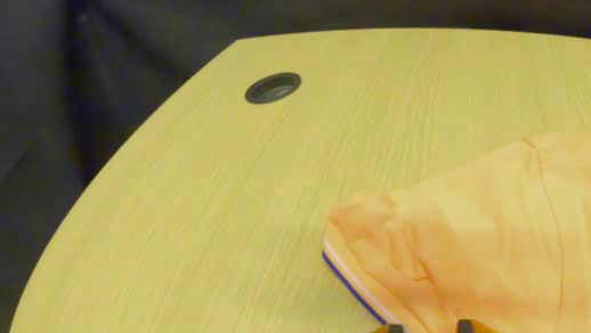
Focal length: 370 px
Distance (point [127, 185], the pale wood-grain counter at [178, 261]) - 4.7 in.
depth reading for the pale wood-grain counter at [178, 261] - 8.7 in.
farther from lens, point [414, 252] or point [185, 298] - Point [185, 298].
